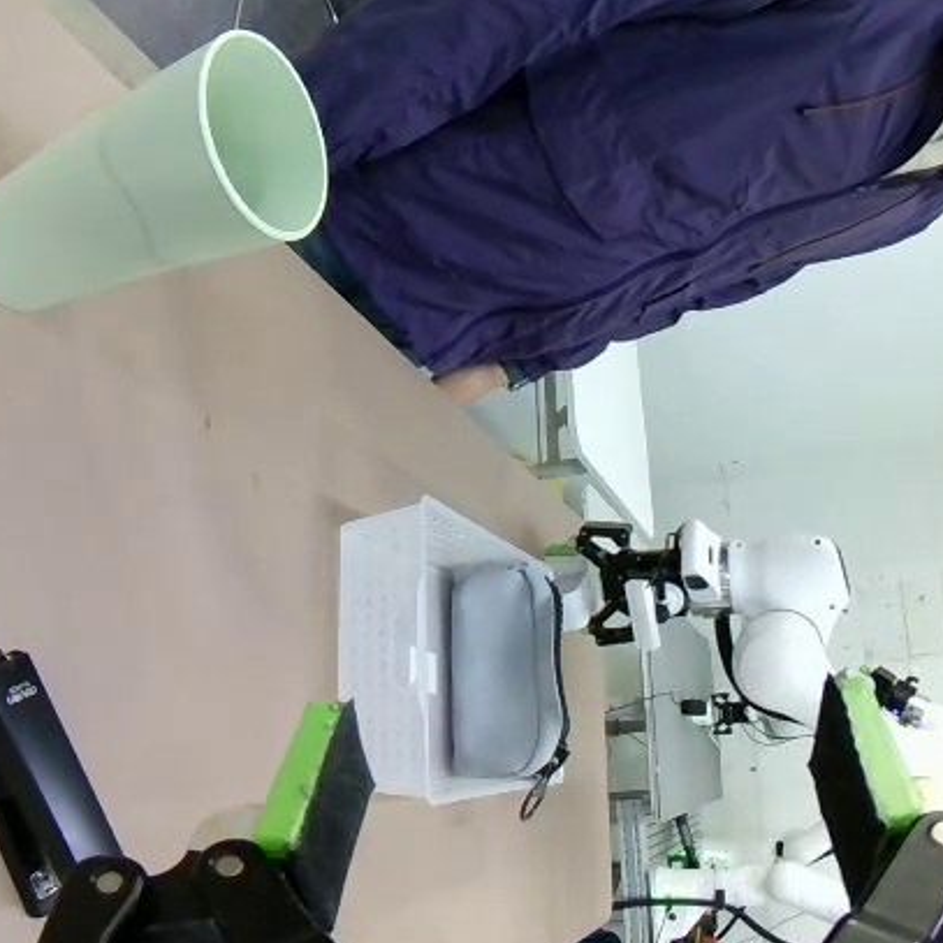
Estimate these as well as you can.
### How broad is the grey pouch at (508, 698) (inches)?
Side to side, the width of the grey pouch at (508, 698) is about 4.0 inches.

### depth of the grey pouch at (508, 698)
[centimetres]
From the lens, the grey pouch at (508, 698) is about 70.7 centimetres away.

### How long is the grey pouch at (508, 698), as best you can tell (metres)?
The real-world length of the grey pouch at (508, 698) comes to approximately 0.186 metres.

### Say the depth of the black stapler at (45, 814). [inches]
From the lens, the black stapler at (45, 814) is about 10.7 inches away.

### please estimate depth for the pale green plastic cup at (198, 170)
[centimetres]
The distance from the camera to the pale green plastic cup at (198, 170) is 27.0 centimetres.

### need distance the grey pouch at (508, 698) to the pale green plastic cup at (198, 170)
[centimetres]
Going straight from the grey pouch at (508, 698) to the pale green plastic cup at (198, 170) covers 54.5 centimetres.

